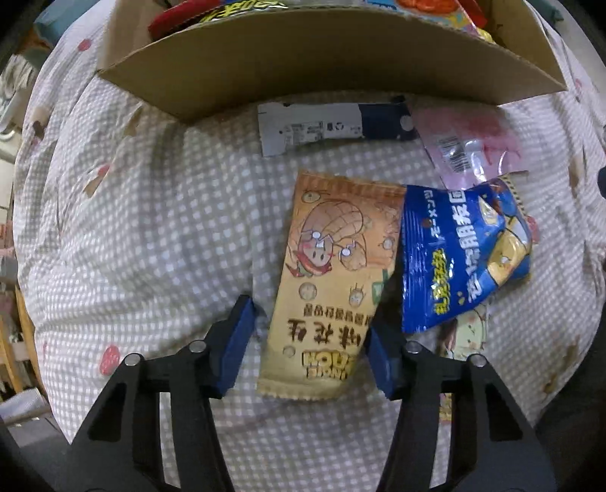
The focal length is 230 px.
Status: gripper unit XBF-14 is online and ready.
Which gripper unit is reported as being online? Unit XBF-14
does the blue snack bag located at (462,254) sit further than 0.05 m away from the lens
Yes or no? Yes.
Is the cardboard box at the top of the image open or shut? It is open.
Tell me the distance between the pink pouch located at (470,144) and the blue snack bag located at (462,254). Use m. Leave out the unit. 0.084
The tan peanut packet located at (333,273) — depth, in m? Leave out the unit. 0.095
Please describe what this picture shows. A black two-fingered gripper is positioned around a tan snack packet lying on a checked cloth, with several other packets nearby and an open cardboard box behind them.
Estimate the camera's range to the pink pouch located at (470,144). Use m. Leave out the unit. 0.117
